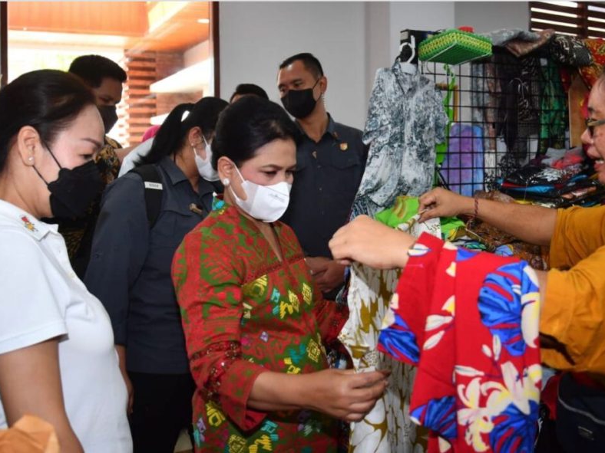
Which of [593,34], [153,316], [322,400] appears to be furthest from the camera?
[593,34]

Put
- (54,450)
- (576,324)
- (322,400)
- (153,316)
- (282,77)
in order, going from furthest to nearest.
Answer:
(282,77) → (153,316) → (322,400) → (576,324) → (54,450)

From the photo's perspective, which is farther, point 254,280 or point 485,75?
point 485,75

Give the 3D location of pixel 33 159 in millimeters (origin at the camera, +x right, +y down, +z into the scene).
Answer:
(-596, -148, 1407)

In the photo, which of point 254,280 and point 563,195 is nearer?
point 254,280

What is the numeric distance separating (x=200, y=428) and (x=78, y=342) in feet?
1.84

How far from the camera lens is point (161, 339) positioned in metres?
2.29

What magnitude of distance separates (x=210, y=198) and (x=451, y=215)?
101cm

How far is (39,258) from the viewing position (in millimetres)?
1260

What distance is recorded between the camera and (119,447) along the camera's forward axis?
144cm

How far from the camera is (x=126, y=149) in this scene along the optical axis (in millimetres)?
4035

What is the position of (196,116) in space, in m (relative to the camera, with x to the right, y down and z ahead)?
(-0.42, -0.44, 2.50)

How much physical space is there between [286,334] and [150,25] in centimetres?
450

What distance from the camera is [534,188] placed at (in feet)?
8.12

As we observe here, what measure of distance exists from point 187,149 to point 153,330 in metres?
0.72

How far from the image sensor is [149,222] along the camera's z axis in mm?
2289

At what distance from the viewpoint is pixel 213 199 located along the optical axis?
8.41 ft

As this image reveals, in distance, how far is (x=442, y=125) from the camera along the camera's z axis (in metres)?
2.49

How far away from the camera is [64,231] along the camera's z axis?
268cm

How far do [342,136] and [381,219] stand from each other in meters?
1.36

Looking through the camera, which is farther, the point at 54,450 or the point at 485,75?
the point at 485,75

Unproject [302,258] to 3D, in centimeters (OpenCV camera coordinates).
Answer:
(0, 10, 195)

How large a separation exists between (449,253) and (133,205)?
135 cm
